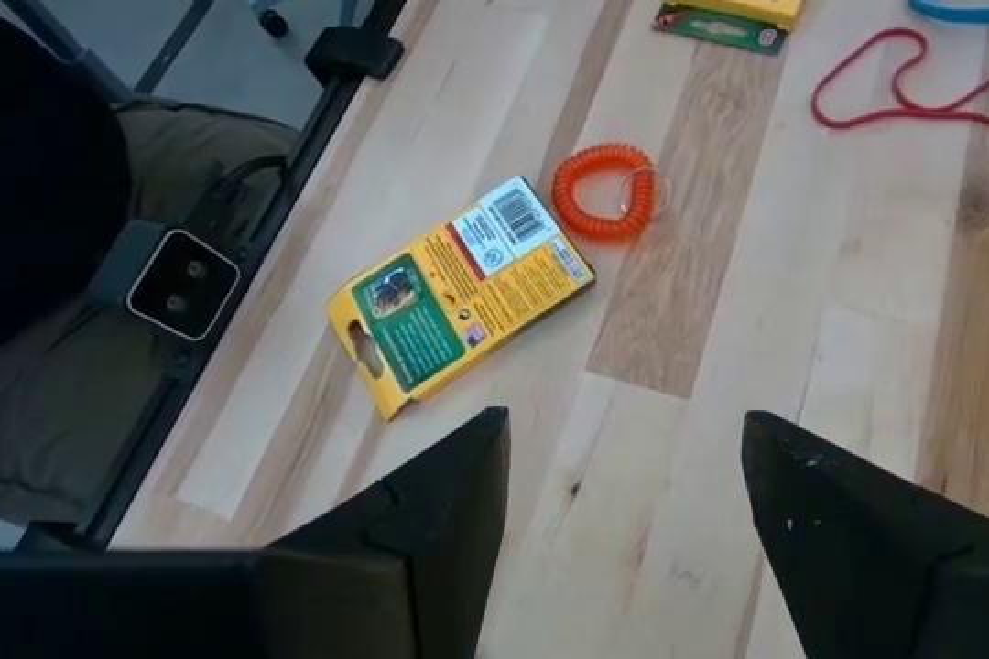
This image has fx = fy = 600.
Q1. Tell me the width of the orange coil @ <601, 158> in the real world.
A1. 4.9 cm

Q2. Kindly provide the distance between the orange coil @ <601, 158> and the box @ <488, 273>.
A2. 8.1 cm

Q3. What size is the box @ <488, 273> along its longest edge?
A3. 11.2 cm

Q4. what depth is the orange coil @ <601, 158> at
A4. 29.2 cm

